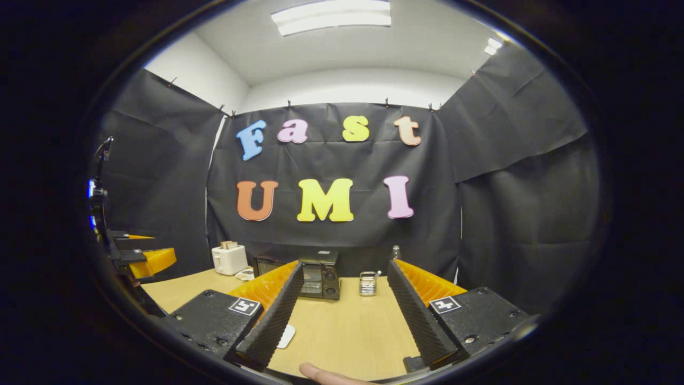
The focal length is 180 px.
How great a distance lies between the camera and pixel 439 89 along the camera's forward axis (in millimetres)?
1536

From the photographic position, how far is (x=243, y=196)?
1.072 metres

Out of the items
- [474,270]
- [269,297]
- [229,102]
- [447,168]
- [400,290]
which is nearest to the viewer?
[269,297]

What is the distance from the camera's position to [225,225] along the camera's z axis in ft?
3.305

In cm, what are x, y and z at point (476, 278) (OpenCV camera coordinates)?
(77.3, 53.6, 65.3)

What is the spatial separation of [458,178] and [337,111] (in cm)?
108.7

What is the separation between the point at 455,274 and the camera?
2.817ft

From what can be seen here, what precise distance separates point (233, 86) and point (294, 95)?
37.61 inches

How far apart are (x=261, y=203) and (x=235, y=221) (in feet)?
0.816

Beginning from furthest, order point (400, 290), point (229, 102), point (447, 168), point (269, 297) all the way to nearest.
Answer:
point (229, 102) → point (447, 168) → point (400, 290) → point (269, 297)

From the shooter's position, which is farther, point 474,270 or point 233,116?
point 233,116

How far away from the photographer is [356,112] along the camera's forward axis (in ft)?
4.044

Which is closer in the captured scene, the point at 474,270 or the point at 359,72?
the point at 474,270

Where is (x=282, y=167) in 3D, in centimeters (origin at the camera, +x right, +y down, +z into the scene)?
(-41.6, -22.6, 112.0)

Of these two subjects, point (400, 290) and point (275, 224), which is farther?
point (275, 224)

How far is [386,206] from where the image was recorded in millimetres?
1038

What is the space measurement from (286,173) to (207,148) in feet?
2.153

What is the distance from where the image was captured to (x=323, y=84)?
1680 mm

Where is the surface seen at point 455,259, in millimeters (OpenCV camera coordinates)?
(742, 469, 888)

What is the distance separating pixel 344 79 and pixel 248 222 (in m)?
2.084

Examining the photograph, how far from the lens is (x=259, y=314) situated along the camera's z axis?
0.207 feet

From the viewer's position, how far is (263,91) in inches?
68.92

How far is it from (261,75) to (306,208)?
234.7 centimetres
